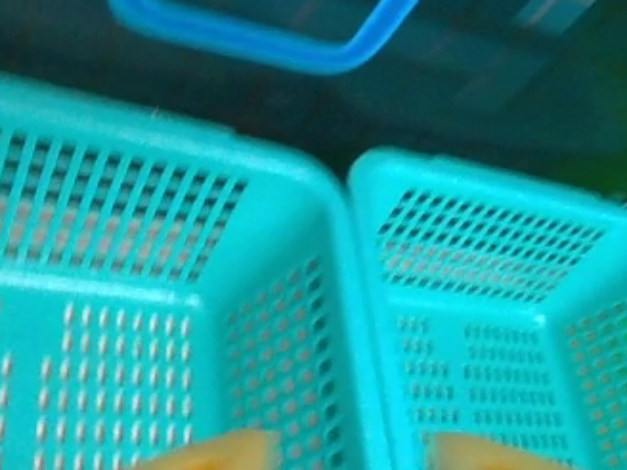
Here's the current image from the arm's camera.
So how far away from us is the point at (440, 136) in this picture? Reply in plain English.
=> The camera is 43.4 cm from the point at (440, 136).
So how far away from us is the point at (599, 352) in this picture? Reply in plain English.
=> The camera is 52.3 cm from the point at (599, 352).
So how far away from us is the point at (467, 251) in this picture? Reply in plain English.
=> The camera is 48.3 cm from the point at (467, 251).
So how far away from us is the point at (287, 423) in this picture? Reply in plain English.
=> The camera is 35.6 cm from the point at (287, 423).
So how far away from us is the point at (457, 260) in this picture? Reply in plain English.
=> The camera is 48.8 cm from the point at (457, 260).
So how far away from us is the point at (618, 446) in this picture? Reply in plain English.
=> The camera is 49.4 cm from the point at (618, 446).
Give me the range from the camera to the point at (129, 50). Reply in plain English.
=> 33.4 cm.
